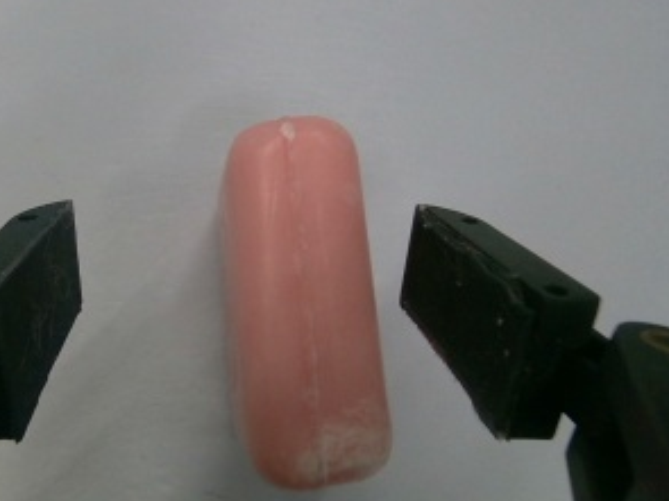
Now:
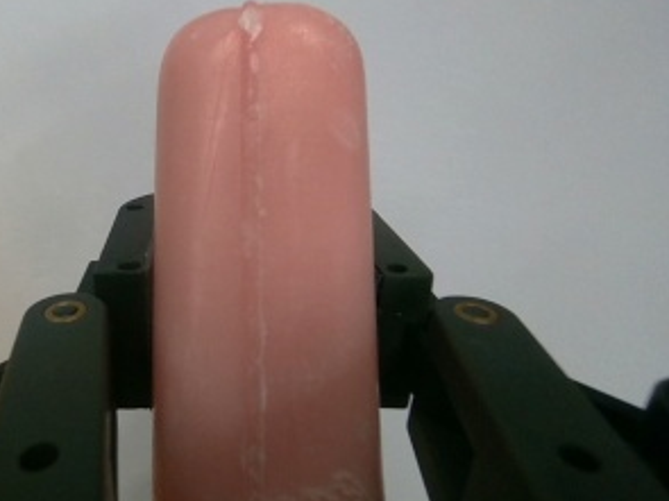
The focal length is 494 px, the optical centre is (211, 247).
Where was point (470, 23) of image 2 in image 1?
out of view
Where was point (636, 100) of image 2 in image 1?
[614, 26]
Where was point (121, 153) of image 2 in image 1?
out of view
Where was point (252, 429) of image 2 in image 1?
moved
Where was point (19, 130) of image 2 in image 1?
out of view
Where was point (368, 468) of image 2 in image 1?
on the gripper
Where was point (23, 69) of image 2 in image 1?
out of view
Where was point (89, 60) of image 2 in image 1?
out of view
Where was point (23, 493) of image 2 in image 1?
on the gripper
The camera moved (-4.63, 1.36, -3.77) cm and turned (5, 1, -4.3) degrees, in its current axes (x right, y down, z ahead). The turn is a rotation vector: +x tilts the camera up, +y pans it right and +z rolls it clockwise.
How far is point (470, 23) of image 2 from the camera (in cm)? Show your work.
Same point in image 1: out of view, so can't triangulate
Depth by eye: about 22.9 cm
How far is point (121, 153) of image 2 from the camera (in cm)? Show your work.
Same point in image 1: out of view, so can't triangulate
Depth by eye: about 19.9 cm
